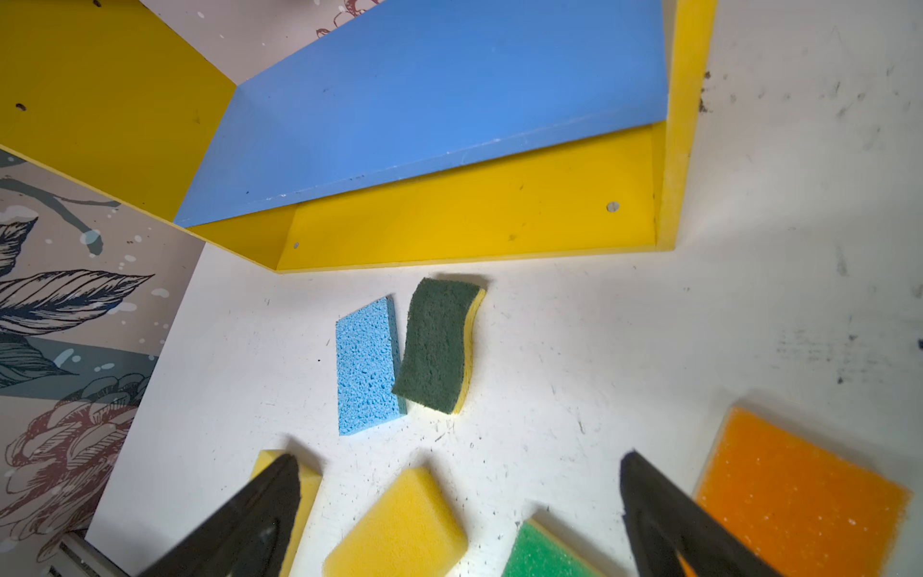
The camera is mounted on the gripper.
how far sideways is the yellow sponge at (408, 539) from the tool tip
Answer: Left 0.040 meters
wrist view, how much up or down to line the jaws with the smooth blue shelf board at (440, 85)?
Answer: Up 0.103 meters
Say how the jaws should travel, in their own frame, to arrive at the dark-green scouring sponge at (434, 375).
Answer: Left 0.024 meters, down 0.108 meters, forward 0.162 meters
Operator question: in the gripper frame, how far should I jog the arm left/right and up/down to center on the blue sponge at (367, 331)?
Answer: Left 0.103 meters, down 0.112 meters
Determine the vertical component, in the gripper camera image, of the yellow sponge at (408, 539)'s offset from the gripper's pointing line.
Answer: Down 0.182 meters
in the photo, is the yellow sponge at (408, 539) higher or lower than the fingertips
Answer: Lower
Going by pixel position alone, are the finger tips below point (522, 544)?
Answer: No
